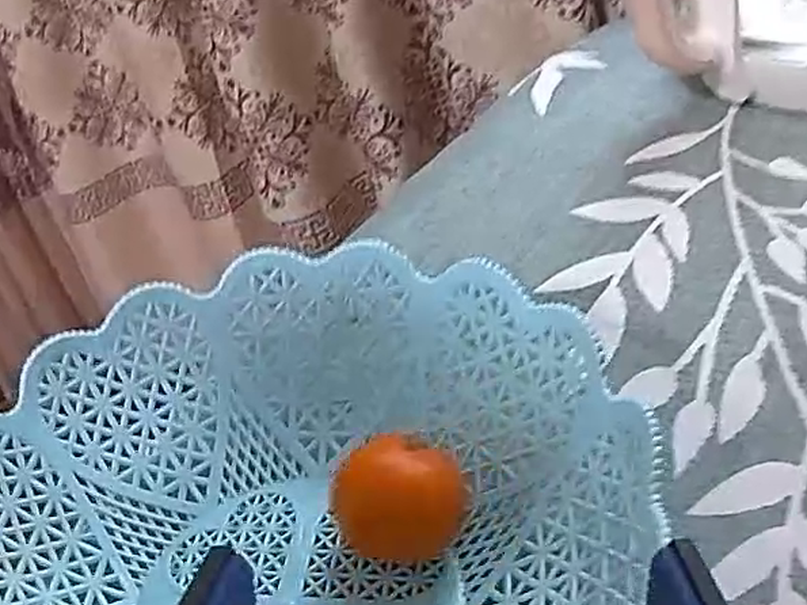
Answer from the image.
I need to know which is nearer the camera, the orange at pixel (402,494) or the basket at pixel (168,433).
orange
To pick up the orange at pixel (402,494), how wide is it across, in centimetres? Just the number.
4
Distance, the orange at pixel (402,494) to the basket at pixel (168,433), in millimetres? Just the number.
100
